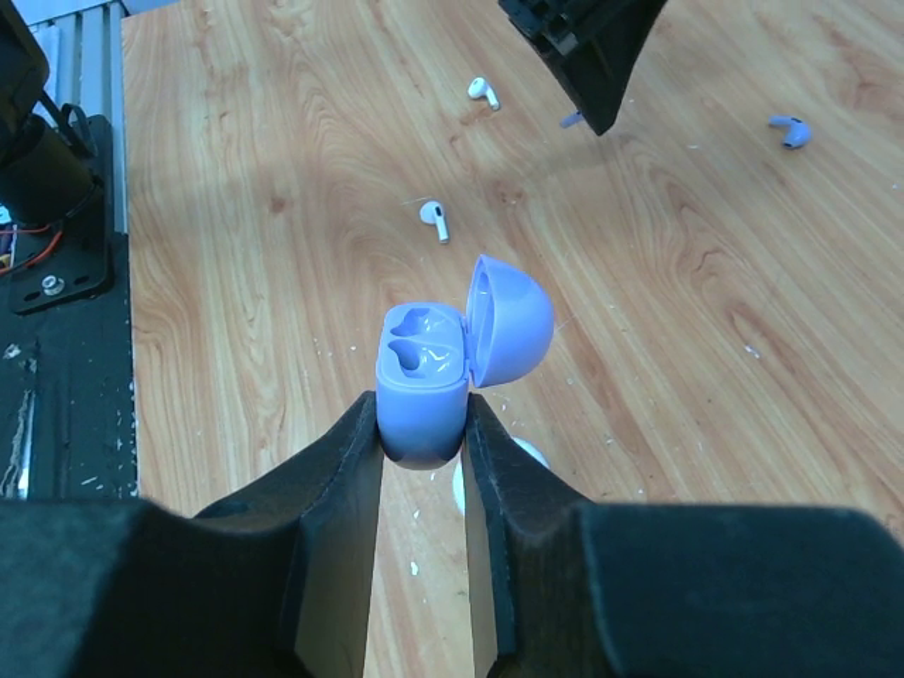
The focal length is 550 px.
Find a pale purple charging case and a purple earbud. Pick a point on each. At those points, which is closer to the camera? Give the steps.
Pale purple charging case: pixel (434, 349), depth: about 12.7 cm
Purple earbud: pixel (798, 133), depth: about 36.9 cm
Depths: 12.7 < 36.9
Closer to the camera: pale purple charging case
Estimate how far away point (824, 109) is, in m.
0.391
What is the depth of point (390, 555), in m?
0.275
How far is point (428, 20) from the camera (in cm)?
50.5
